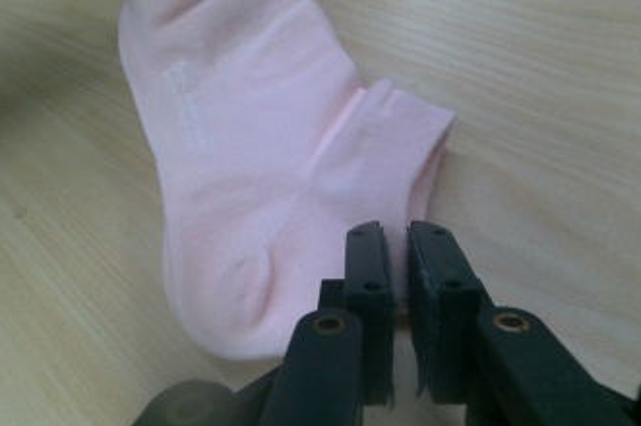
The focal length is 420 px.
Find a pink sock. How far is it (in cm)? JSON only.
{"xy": [299, 153], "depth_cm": 13.9}
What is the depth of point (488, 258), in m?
0.119
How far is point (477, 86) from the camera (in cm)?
15.5
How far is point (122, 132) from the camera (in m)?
0.178
